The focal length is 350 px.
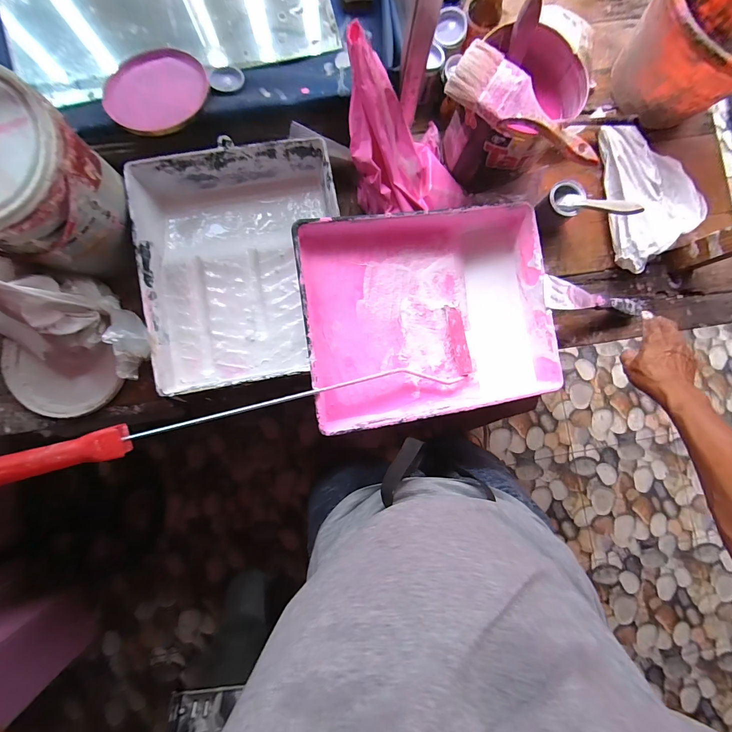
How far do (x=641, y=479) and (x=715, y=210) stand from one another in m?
1.09

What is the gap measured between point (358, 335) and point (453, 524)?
0.27 m

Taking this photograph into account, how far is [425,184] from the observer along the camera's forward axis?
555 mm

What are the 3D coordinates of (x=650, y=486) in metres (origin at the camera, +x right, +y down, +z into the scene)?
(1.094, 0.464, 1.332)

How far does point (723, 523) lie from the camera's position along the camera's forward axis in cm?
32.3

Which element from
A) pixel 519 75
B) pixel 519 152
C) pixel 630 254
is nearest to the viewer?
pixel 519 75

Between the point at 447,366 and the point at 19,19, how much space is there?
0.84 m

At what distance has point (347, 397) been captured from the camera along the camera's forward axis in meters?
0.49

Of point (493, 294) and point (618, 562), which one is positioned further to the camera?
point (618, 562)

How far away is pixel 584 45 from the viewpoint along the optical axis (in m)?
0.54

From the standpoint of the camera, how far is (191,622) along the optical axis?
1261 millimetres

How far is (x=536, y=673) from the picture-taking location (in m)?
0.21

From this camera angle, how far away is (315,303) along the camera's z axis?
47.3 centimetres

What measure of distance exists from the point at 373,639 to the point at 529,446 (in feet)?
4.14

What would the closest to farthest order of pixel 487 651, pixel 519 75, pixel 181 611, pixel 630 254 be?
pixel 487 651
pixel 519 75
pixel 630 254
pixel 181 611

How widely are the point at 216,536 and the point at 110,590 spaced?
42.1 centimetres

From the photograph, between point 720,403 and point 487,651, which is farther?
point 720,403

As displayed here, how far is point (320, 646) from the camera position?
0.789 ft

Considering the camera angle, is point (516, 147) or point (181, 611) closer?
point (516, 147)

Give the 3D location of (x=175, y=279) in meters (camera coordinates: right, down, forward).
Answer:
(-0.294, -0.134, 0.534)

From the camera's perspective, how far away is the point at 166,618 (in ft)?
4.15

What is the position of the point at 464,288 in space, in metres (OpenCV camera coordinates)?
(0.156, -0.123, 0.547)

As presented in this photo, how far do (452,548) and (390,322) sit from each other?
0.30m
